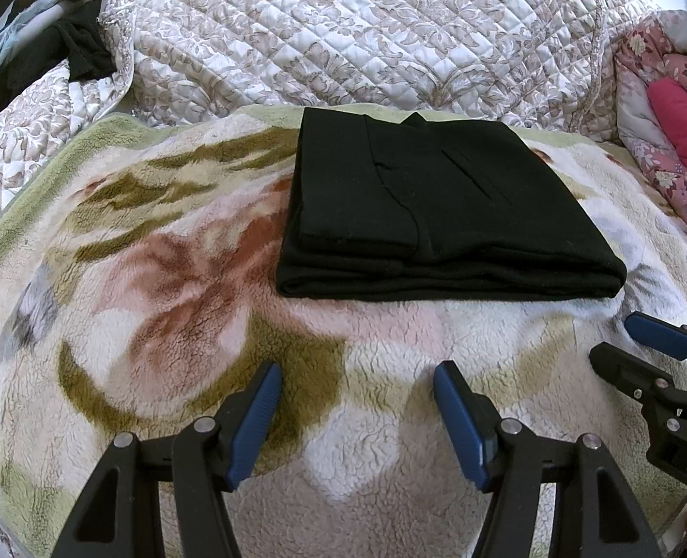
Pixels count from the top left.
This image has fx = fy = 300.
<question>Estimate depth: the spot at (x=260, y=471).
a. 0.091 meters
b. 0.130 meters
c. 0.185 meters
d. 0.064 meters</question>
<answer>a</answer>
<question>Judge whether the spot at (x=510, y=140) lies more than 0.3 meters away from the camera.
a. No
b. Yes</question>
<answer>a</answer>
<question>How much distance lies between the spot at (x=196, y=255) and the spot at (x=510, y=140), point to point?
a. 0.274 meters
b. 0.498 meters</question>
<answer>a</answer>
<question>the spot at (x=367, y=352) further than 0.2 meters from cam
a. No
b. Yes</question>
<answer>a</answer>
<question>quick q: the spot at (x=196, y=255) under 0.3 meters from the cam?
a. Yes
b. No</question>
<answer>a</answer>
